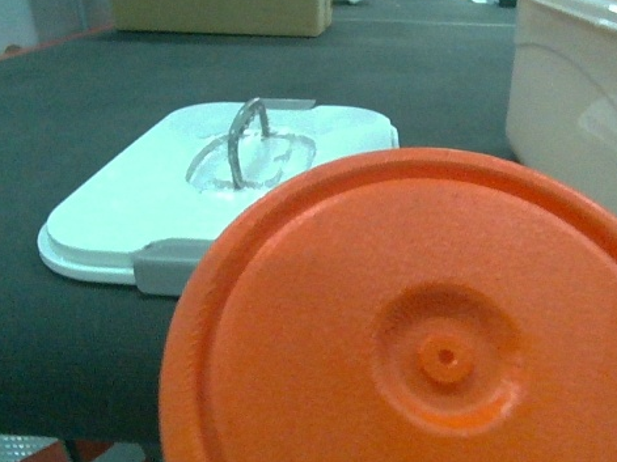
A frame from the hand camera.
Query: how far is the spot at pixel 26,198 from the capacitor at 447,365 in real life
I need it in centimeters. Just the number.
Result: 43
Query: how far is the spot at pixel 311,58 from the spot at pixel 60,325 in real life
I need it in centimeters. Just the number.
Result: 76
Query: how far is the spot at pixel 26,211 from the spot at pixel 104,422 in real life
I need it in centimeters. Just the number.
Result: 20
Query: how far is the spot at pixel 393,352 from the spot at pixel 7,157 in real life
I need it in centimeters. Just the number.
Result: 53
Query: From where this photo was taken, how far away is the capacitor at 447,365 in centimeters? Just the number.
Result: 7
